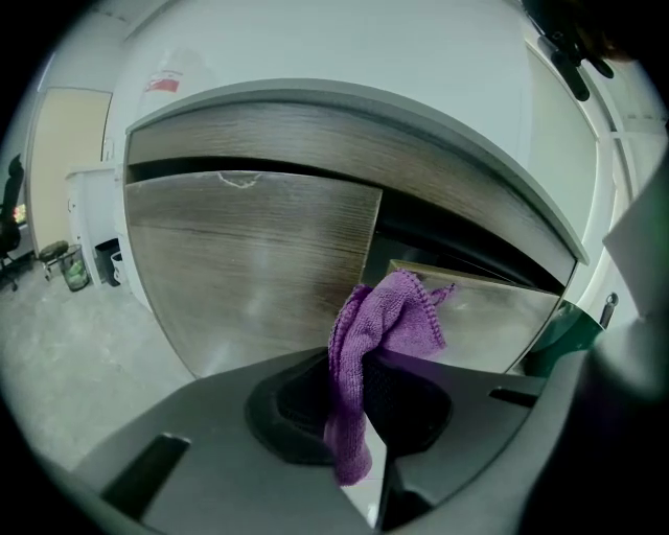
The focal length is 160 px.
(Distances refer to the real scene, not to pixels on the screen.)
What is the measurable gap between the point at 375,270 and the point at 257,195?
0.434 ft

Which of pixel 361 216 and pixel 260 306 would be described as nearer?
pixel 361 216

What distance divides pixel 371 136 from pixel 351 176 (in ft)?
0.111

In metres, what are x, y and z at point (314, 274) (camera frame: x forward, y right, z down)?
(0.151, -0.024, 0.007)

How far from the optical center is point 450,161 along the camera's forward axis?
9.6 centimetres

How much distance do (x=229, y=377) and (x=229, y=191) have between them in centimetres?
14.7

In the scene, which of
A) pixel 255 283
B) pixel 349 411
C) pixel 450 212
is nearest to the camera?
pixel 349 411

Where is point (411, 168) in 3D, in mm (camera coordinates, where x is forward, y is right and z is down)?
(103, 55, -76)

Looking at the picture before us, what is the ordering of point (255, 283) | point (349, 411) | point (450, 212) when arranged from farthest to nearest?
point (255, 283) → point (450, 212) → point (349, 411)

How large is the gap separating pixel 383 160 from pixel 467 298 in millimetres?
132

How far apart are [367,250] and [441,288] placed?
0.238 ft

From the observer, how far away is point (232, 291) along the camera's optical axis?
16.5cm

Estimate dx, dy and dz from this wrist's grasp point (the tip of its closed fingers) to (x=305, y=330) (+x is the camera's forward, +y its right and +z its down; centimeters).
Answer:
(7.2, -4.8, 2.4)

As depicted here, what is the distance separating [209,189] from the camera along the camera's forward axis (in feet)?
0.394

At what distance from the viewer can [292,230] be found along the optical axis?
0.135 metres

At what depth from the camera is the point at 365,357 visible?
0.083 metres

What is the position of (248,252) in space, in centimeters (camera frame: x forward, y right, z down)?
(14.4, -9.0, -1.5)

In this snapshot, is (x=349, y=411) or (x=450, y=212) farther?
(x=450, y=212)

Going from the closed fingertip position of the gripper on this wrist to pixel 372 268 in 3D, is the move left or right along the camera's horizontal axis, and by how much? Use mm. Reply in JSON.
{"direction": "right", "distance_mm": 26}

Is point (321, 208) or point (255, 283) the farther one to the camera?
point (255, 283)

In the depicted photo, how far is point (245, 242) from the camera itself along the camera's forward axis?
0.141 m

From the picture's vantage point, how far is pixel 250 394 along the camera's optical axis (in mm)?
46

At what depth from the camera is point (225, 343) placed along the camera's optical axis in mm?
208

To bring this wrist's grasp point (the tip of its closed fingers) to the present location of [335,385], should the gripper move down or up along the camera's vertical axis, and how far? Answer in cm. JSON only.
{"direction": "down", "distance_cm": 2.1}

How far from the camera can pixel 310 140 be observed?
0.328 feet

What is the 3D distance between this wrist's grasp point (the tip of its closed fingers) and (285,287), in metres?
0.086

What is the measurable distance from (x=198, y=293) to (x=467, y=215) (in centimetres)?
31.8
